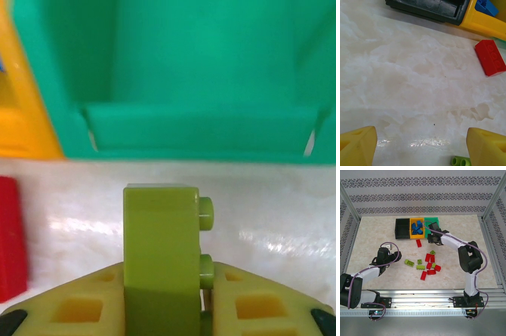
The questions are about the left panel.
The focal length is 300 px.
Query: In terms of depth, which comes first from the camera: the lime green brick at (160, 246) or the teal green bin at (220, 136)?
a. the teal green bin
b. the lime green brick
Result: b.
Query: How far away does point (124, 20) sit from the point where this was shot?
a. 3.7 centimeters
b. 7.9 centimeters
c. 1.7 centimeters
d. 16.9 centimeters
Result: d.
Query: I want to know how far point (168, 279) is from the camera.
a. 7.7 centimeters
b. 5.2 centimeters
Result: a.
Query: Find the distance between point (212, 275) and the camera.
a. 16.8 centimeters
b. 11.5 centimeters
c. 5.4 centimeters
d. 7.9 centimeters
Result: d.
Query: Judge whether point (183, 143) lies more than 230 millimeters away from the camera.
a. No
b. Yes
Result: a.
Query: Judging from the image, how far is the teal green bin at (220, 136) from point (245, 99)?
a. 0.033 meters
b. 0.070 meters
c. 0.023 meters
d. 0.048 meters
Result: d.
